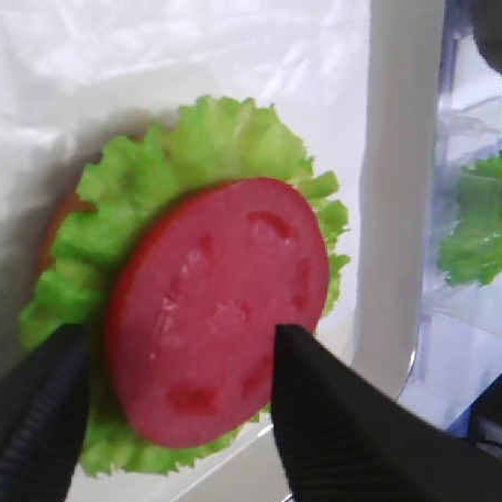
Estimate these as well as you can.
### To aim at the frilly lettuce leaf located at (125, 187), must I shift up or down in what my camera sees?
Up.

### How far must the arm move sideways so the gripper is aligned with the frilly lettuce leaf located at (125, 187)? (Unit: inches)
0.6 inches left.

### How far is the red tomato slice located at (212, 309) from where the fingertips are? (Unit: inches)
~1.2 inches.

### How far to go forward till I'm level with the frilly lettuce leaf located at (125, 187)? (Unit: inches)
~1.0 inches.

